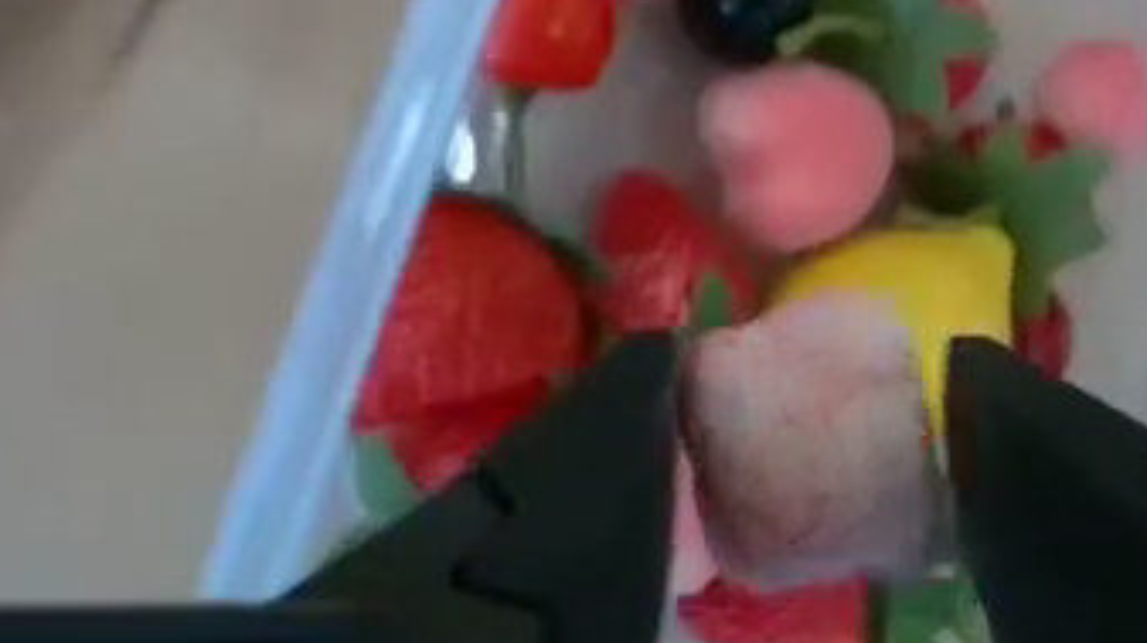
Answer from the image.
Prompt: Which image direction, left or right, takes a centred tool toward the pink fruit @ 791,120?
1. right 2. left
Response: 1

Prompt: Compared with the red fruit @ 791,634, does the pink fruit @ 791,120 have more room between it and the photo's top edge?
1. no 2. yes
Response: 1

